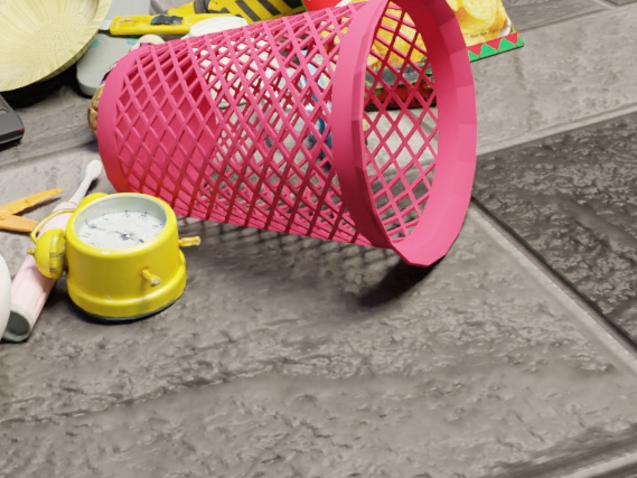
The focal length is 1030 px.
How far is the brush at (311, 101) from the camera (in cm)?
85.1
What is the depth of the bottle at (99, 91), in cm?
96.1
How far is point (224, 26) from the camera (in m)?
0.959
